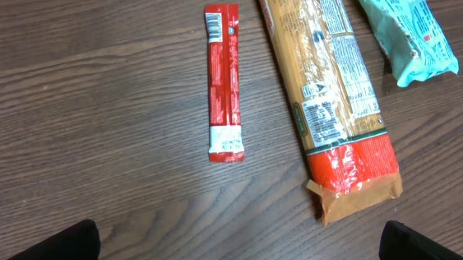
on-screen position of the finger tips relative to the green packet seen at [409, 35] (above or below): below
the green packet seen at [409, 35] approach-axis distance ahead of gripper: 8.4 in
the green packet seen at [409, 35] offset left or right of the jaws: 6.9 in to the right
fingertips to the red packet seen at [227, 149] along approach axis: 5.9 in
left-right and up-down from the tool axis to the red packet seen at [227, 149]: 0.3 in to the left / 1.8 in down
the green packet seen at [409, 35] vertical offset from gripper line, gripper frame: 2.0 in up
